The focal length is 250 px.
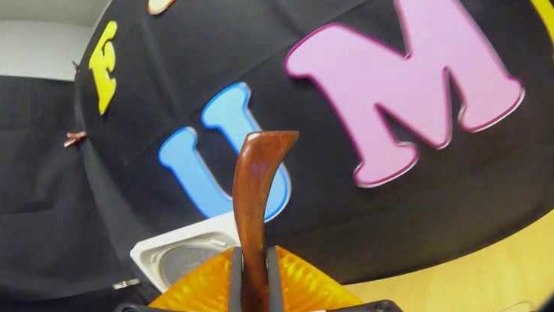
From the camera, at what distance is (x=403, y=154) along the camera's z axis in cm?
39.0

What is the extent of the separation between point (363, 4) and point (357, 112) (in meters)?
0.226

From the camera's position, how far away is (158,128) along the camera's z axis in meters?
0.569

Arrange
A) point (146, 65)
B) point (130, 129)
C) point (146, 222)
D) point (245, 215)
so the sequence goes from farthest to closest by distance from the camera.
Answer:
point (146, 222) > point (130, 129) > point (146, 65) > point (245, 215)

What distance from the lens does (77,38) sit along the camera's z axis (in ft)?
4.266

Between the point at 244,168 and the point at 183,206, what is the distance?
0.557m

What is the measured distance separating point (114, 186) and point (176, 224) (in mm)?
325

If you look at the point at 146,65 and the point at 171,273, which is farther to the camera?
the point at 146,65

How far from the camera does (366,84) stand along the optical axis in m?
0.375

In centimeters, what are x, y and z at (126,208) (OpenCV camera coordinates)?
(-52.8, 22.2, 72.4)

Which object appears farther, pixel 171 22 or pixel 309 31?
pixel 171 22

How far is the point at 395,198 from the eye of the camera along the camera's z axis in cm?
42.8

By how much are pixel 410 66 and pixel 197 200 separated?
0.569 meters

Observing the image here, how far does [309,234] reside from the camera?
20.27 inches

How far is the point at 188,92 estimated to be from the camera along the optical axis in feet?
1.657

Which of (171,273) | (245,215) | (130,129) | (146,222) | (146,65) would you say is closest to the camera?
(245,215)

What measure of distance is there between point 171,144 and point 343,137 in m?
0.404

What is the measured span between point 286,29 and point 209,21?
0.192 m

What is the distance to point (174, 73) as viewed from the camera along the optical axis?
1.675ft

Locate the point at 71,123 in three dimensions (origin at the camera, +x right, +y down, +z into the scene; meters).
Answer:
(-0.893, -0.147, 0.770)

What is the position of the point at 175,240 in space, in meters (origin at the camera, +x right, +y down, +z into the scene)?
(-0.157, 0.156, 0.342)

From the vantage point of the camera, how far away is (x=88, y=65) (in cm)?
70.0

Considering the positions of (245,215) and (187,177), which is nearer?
(245,215)
